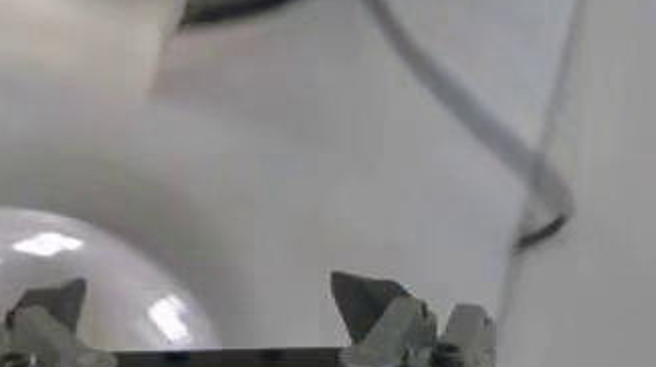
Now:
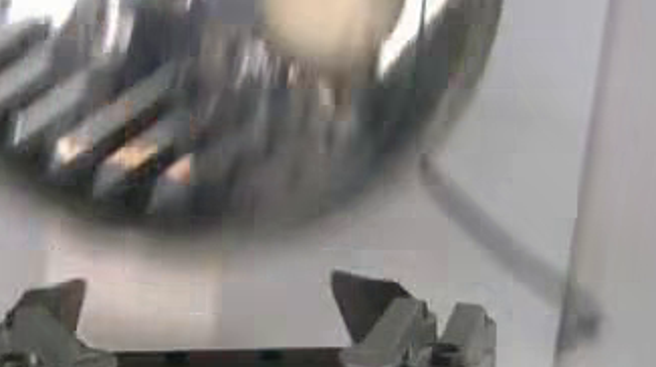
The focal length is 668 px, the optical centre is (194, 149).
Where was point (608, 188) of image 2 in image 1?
[585, 67]
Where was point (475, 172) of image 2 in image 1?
[450, 34]
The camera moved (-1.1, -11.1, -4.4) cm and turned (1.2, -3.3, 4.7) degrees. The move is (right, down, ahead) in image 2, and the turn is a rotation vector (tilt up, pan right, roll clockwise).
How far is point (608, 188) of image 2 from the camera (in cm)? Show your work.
Match in image 1: (585, 67)
Lens distortion: small
Corrected for the turn = (585, 67) rotated by (-1.2, 3.3, -4.7) degrees = (629, 44)
Disparity in y = 44 - 188 = -144 px
Pixels from centre = 44 - 149 = -105 px
Depth = (focal length · move down - pixels from centre · move ahead) / disparity = (668 · (-11.1) - (-105) · (-4.4)) / (-144) = (-7414.8 - 462) / (-144) = -7876.8 / (-144) = 54.7 cm
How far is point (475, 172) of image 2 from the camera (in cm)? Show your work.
Match in image 1: (450, 34)
Lens distortion: small
Corrected for the turn = (450, 34) rotated by (-1.2, 3.3, -4.7) degrees = (484, 23)
Disparity in y = 23 - 172 = -149 px
Pixels from centre = 23 - 149 = -126 px
Depth = (focal length · move down - pixels from centre · move ahead) / disparity = (668 · (-11.1) - (-126) · (-4.4)) / (-149) = (-7414.8 - 554.4) / (-149) = -7969.2 / (-149) = 53.5 cm
